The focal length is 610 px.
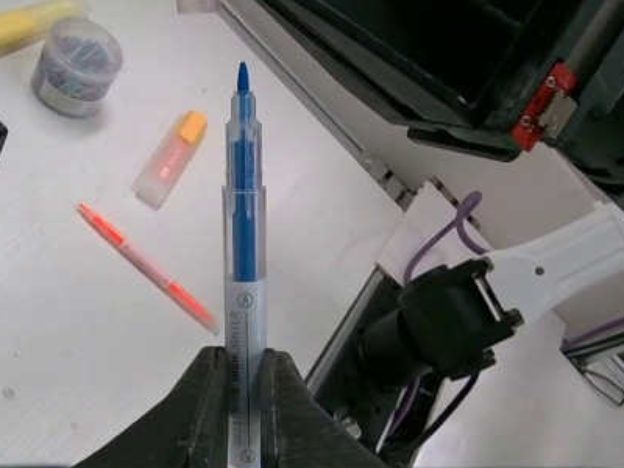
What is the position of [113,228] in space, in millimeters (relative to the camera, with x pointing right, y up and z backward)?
(-156, 4, -472)

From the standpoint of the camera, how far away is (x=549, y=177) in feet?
2.484

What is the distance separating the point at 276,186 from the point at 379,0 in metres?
0.477

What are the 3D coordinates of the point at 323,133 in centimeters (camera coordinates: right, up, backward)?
(1.2, 11.4, -71.6)

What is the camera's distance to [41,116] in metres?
0.487

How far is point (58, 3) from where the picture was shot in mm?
542

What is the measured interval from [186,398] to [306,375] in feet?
1.397

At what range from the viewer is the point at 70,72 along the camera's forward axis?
0.470 metres

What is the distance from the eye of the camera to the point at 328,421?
3.69 inches

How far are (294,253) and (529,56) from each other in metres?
0.447

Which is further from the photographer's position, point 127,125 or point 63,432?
point 127,125

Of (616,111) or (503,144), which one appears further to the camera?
(616,111)

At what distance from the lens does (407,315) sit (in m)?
0.492

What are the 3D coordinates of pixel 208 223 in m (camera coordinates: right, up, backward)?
(-0.092, 0.008, -0.537)

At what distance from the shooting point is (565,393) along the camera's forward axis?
750 millimetres

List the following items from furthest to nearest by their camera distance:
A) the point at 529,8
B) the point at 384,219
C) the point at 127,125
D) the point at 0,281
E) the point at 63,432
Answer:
the point at 384,219
the point at 127,125
the point at 0,281
the point at 63,432
the point at 529,8

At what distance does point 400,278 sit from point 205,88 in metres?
0.283

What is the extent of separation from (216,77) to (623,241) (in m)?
0.413

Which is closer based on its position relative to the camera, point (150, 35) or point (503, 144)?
point (503, 144)

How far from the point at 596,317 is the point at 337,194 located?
39.4 centimetres

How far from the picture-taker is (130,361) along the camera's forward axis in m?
0.426

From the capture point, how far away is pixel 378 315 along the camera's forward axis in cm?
60.7

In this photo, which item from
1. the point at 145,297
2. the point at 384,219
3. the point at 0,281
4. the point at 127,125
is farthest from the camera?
the point at 384,219
